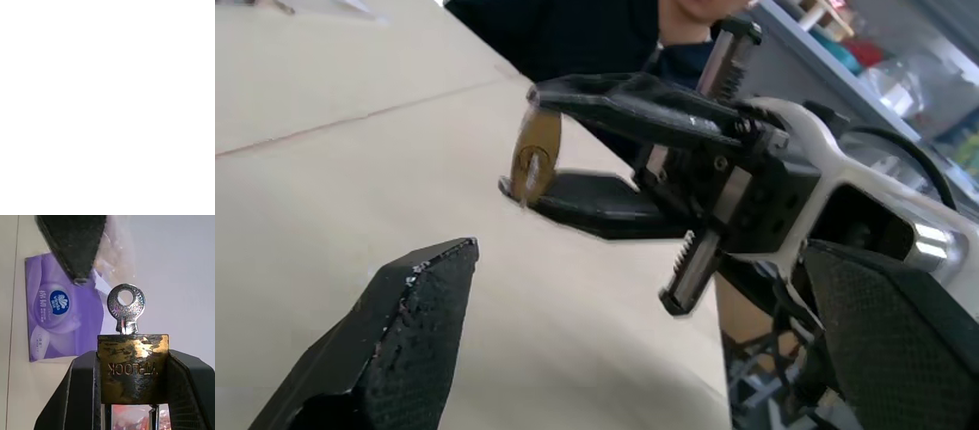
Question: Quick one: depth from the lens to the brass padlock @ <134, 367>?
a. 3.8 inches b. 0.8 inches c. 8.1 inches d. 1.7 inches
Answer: a.

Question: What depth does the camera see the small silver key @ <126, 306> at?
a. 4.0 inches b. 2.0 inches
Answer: a.

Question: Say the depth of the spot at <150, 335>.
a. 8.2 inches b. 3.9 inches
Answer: b.

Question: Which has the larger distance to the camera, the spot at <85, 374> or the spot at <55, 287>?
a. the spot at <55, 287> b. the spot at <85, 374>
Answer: a.

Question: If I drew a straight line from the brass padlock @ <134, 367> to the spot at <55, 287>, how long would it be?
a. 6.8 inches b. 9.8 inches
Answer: b.

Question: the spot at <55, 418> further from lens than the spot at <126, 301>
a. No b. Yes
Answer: a.

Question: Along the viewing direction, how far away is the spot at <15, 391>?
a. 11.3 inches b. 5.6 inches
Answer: a.

